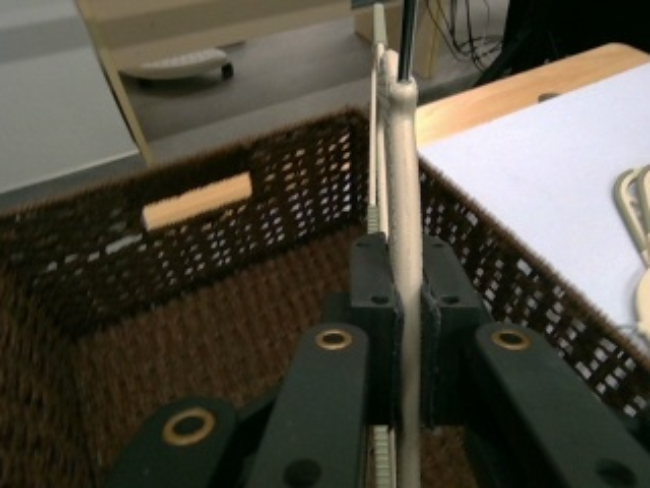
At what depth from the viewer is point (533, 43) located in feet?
4.936

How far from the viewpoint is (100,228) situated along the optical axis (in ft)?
0.976

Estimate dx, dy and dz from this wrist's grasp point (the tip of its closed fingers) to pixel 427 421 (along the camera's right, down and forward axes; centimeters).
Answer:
(0.3, 2.6, -3.0)

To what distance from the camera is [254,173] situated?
330 mm

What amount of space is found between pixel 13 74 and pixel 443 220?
4.070 ft

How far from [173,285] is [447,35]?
1823mm

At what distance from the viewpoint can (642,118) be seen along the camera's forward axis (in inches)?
20.48

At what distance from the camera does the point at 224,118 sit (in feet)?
5.391

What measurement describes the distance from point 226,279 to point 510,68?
62.33 inches

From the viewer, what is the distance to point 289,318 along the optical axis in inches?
13.53

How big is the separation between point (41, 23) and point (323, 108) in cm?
88.9

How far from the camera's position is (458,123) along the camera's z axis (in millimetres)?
555

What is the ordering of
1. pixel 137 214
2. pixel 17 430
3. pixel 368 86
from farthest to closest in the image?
pixel 368 86, pixel 137 214, pixel 17 430

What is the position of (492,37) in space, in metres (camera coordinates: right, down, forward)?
(0.746, -0.918, 1.911)

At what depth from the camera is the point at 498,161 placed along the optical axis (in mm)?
473

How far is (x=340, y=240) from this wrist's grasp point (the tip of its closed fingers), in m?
0.282

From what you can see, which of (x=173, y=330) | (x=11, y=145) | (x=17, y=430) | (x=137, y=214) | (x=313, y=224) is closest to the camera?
(x=17, y=430)

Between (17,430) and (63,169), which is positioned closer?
(17,430)

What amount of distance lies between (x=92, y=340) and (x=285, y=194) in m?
0.181

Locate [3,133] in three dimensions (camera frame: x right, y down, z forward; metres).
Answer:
(-0.826, -0.285, 1.178)

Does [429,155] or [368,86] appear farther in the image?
[368,86]

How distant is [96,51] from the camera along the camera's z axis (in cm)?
119.7

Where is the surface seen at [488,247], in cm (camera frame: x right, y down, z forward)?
(9.5, 0.2, 25.1)

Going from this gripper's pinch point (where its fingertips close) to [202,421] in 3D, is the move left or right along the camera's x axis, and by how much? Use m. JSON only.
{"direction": "left", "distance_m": 0.033}

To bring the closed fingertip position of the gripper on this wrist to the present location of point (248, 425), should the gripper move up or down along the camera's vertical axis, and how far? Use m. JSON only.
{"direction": "down", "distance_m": 0.020}

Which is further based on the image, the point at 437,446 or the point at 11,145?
the point at 11,145

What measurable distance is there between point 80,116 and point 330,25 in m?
1.388
